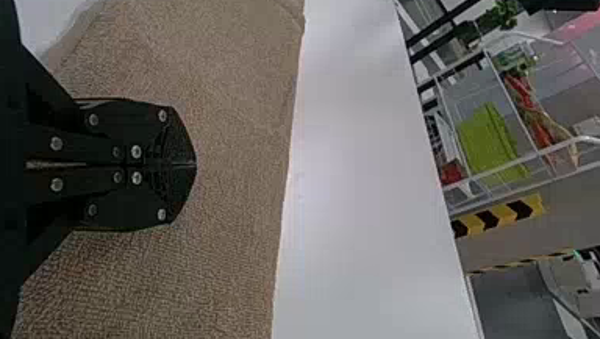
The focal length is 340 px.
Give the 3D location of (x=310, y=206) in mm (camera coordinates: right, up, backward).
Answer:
(9, -32, -295)

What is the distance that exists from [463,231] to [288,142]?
7.183ft

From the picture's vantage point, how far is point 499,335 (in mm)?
2963

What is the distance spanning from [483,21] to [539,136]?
10.096 metres

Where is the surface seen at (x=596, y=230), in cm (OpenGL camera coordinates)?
(185.4, -38.3, -205.7)

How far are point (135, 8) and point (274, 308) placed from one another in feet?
0.754

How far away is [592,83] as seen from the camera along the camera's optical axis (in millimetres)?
1921

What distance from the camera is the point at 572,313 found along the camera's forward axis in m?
5.706

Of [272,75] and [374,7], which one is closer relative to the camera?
[272,75]

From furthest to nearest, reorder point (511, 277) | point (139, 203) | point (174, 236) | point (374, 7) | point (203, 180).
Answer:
1. point (511, 277)
2. point (374, 7)
3. point (203, 180)
4. point (174, 236)
5. point (139, 203)

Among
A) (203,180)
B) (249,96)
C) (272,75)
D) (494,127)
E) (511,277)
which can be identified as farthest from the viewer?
(511,277)

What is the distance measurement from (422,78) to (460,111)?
304.6cm

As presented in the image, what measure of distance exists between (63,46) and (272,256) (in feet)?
0.600

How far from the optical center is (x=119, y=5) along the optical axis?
9.17 inches

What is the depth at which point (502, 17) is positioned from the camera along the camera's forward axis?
923.2cm

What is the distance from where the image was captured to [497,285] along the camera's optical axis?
346.2cm

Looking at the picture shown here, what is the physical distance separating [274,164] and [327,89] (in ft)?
0.557

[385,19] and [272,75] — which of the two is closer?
[272,75]

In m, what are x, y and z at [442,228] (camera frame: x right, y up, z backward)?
(0.218, -0.090, -0.510)

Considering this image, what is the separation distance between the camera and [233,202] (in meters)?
0.237

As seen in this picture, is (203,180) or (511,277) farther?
(511,277)

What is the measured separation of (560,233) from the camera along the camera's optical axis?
2129 mm

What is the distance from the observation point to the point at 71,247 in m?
0.164
